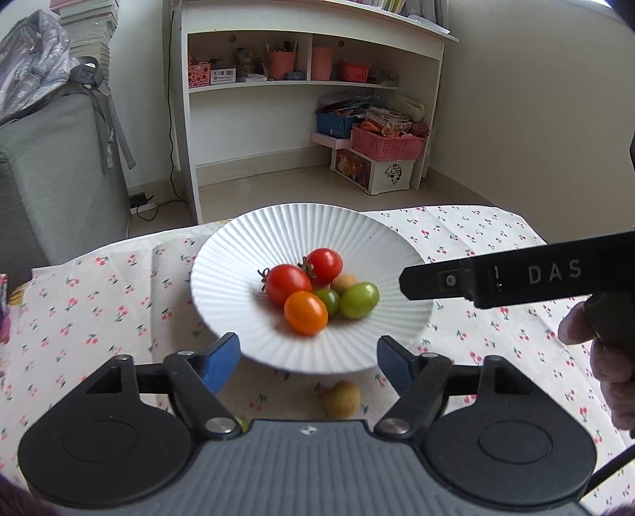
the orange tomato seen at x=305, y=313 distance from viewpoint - 22 centimeters.
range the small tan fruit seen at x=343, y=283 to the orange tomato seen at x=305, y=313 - 6 centimeters.
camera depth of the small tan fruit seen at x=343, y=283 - 26 centimeters.
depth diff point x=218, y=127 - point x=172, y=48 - 45 centimeters.
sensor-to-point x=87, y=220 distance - 44 centimeters.
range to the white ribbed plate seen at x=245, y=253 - 28 centimeters.
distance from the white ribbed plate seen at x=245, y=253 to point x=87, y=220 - 40 centimeters.
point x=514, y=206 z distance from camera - 93 centimeters.
